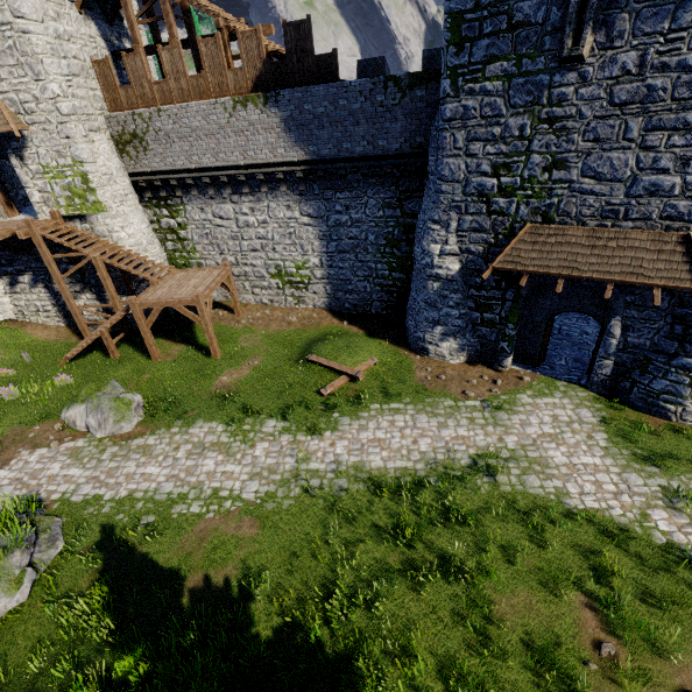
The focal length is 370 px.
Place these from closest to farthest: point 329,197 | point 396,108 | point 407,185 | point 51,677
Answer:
point 51,677
point 396,108
point 407,185
point 329,197

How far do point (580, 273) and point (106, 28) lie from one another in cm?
2443

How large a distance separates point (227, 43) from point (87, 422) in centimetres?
1663

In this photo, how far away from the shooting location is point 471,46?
11.2 meters

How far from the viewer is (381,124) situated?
14.7 m

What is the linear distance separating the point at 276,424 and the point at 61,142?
15847 millimetres

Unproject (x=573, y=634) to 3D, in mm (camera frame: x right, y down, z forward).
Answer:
(4673, 5932, 7660)

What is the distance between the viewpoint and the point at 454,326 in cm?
1564

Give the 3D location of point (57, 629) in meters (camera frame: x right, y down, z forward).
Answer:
(-6.65, 6.54, 8.39)

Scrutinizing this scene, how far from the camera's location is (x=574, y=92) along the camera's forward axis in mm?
10490

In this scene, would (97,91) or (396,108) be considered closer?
(396,108)

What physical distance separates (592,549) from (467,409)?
17.9 feet

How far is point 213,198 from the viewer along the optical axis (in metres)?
19.0

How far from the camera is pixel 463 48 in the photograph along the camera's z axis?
11312 millimetres

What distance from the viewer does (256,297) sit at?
21.5 m

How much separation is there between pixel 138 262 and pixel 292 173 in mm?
8654

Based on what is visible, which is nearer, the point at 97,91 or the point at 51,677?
the point at 51,677

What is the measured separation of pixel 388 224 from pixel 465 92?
6096 millimetres

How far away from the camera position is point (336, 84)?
1447 centimetres

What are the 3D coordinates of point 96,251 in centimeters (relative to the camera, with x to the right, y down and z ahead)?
(-1185, -448, 1752)

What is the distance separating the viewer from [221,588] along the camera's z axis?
8897mm

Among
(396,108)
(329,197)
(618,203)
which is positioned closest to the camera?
(618,203)

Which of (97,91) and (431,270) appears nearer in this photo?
(431,270)
